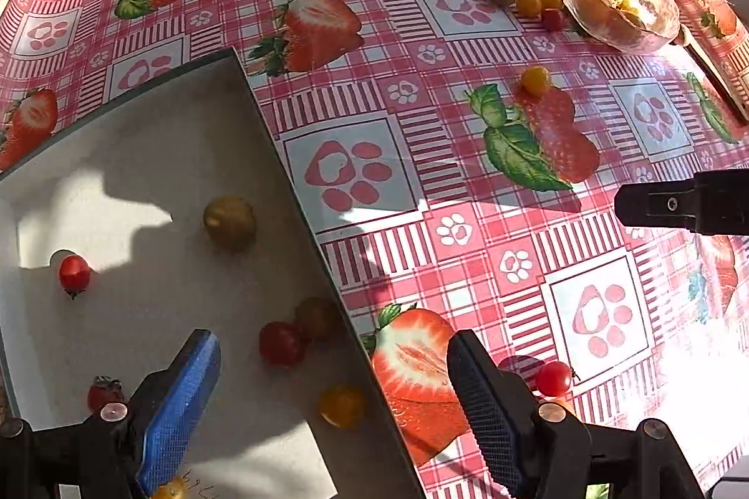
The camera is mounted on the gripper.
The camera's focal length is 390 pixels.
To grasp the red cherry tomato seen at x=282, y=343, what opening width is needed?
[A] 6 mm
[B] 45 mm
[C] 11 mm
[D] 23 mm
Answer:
[D]
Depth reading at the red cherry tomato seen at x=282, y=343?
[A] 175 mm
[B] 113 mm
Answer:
[A]
